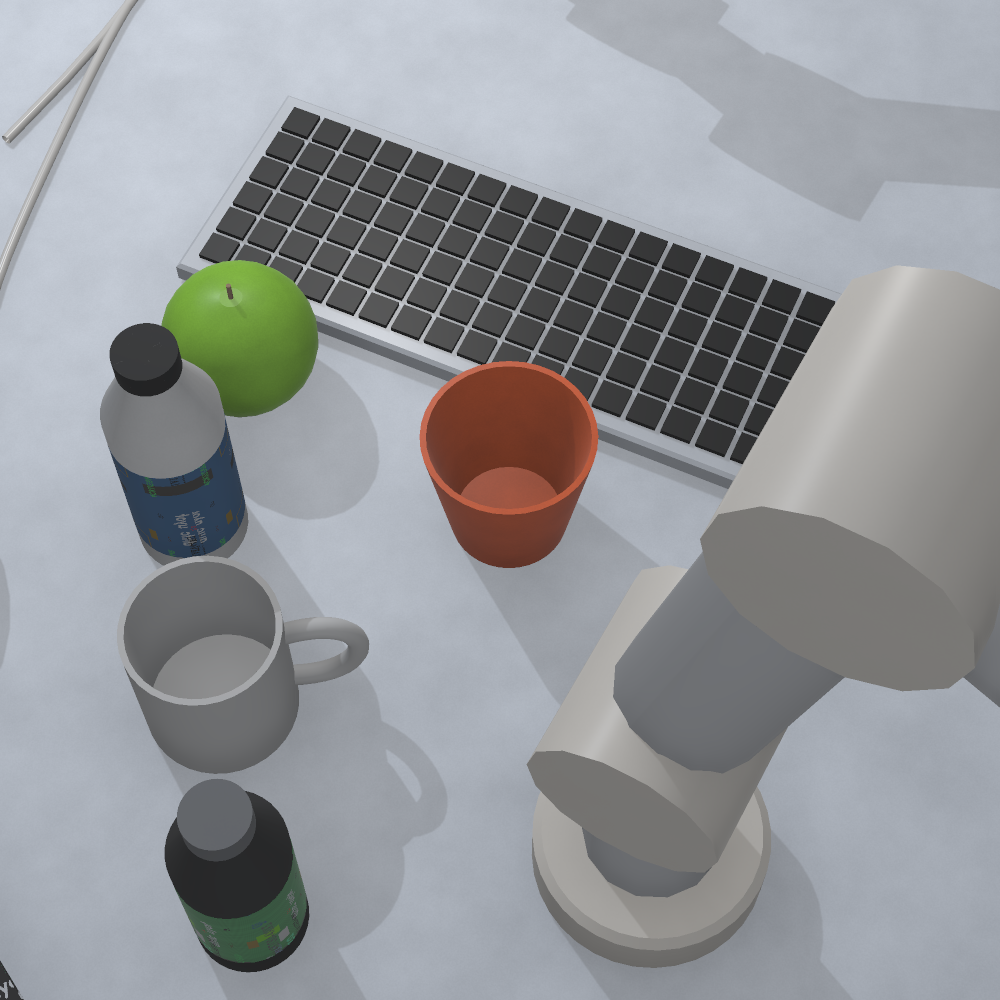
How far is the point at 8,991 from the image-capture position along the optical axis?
873 millimetres

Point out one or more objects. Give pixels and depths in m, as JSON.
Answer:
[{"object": "bottle", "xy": [172, 449], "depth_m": 0.897}, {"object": "cup", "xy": [508, 458], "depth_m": 1.014}]

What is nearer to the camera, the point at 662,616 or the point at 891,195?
the point at 662,616

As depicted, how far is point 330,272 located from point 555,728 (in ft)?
1.269

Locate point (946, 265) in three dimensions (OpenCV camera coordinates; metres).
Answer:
(0.242, -0.127, 1.084)

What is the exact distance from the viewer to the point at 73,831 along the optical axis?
36.59 inches

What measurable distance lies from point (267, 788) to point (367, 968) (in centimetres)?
9.9

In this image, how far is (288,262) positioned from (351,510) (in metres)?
0.147

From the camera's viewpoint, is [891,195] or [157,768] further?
[891,195]

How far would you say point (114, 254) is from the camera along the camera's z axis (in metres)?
1.089

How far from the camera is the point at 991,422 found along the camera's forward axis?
20.90 inches

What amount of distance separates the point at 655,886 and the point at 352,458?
28.6cm

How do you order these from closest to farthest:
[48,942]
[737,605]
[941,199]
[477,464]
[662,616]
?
[737,605]
[662,616]
[48,942]
[477,464]
[941,199]

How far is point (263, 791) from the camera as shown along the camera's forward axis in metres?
0.939

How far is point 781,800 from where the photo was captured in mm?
935

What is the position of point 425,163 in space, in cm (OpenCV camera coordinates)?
(-4.1, -18.5, 109.7)

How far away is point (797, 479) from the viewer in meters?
0.525

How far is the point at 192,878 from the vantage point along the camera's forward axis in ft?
2.661
